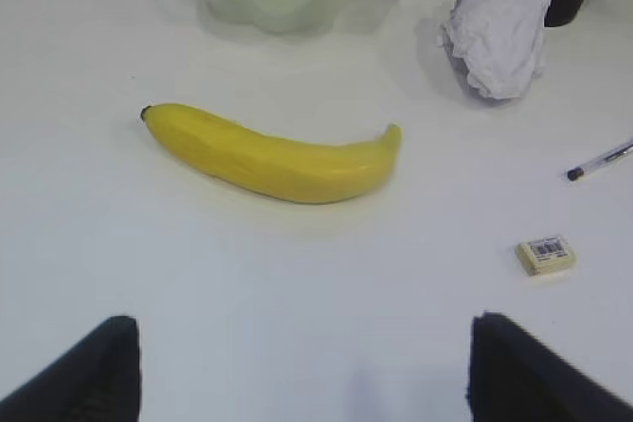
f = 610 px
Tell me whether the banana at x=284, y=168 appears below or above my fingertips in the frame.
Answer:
above
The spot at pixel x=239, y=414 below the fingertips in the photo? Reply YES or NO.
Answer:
YES
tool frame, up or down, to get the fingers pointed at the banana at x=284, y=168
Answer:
down
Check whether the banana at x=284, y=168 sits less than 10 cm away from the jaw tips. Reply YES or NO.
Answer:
NO
